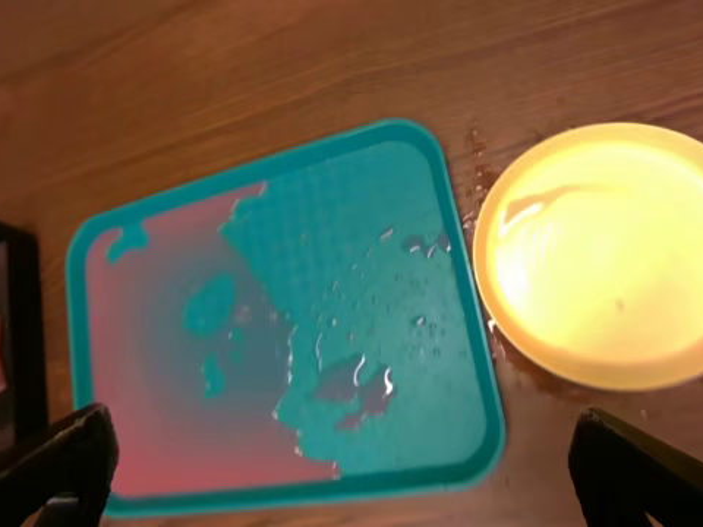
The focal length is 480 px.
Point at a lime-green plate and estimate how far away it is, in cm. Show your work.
Pixel: (624, 256)
Edge pixels: (626, 123), (626, 390)
Size in the image = 390 − 123 = 267 px
True size ≈ 18.4 cm
Depth = focal length × true size ÷ size in the image = 480 × 18.4 ÷ 267 = 33.1 cm
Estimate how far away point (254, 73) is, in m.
0.487
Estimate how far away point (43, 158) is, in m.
0.574
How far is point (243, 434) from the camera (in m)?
0.428
